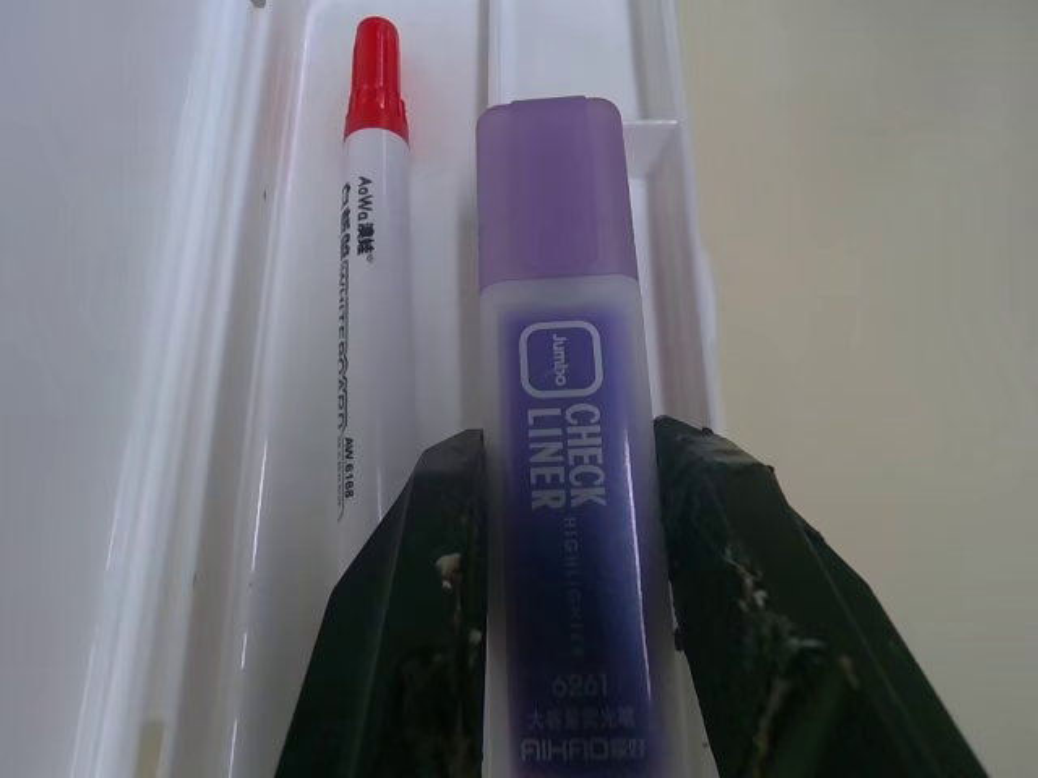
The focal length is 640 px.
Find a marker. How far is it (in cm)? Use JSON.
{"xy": [377, 341], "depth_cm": 12.7}
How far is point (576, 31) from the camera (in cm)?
16.1
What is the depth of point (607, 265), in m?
0.10
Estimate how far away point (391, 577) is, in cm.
6.5
